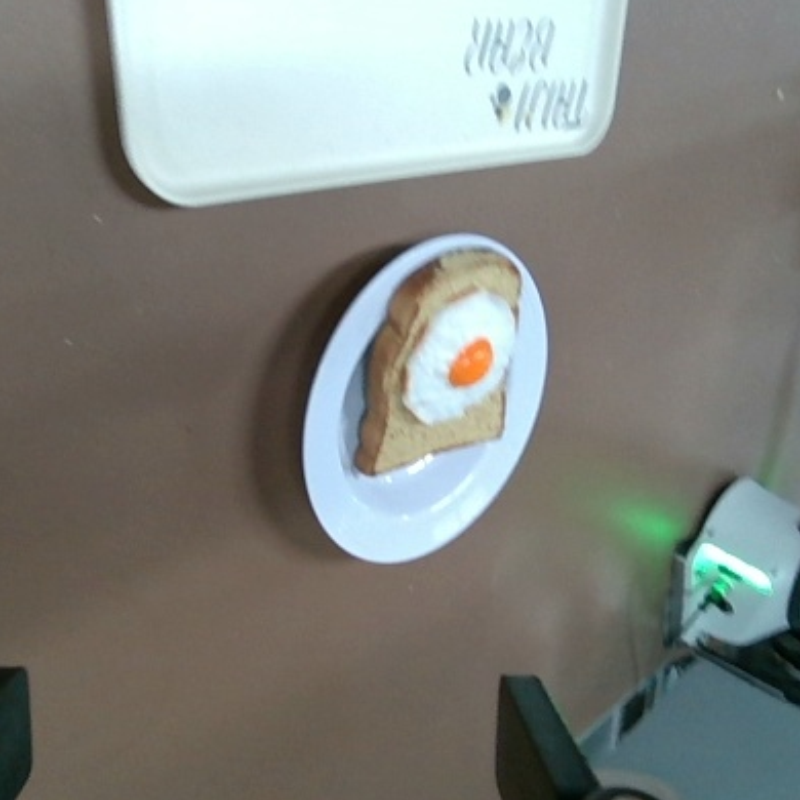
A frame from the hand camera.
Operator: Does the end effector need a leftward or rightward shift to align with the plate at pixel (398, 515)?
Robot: right
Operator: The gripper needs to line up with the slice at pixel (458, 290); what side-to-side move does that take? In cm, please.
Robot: right by 9
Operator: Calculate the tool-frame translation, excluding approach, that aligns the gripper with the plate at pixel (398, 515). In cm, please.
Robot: right by 7 / down by 4
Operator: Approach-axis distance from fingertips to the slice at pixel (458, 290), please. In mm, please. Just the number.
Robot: 315
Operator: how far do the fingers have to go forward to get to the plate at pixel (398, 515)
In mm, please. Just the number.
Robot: 374
